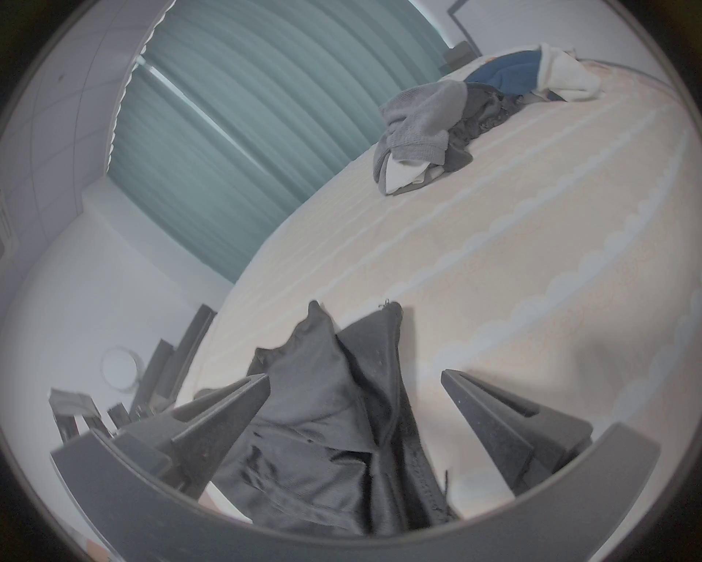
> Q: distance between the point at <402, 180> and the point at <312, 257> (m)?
They're about 0.237 metres apart.
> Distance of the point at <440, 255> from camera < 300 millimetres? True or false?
true
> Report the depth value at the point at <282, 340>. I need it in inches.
10.9 inches.
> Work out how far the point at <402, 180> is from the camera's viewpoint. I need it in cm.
27.2 centimetres, roughly.
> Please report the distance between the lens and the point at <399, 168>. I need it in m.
It's roughly 0.270 metres from the lens.
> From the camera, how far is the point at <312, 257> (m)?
Approximately 0.405 metres.
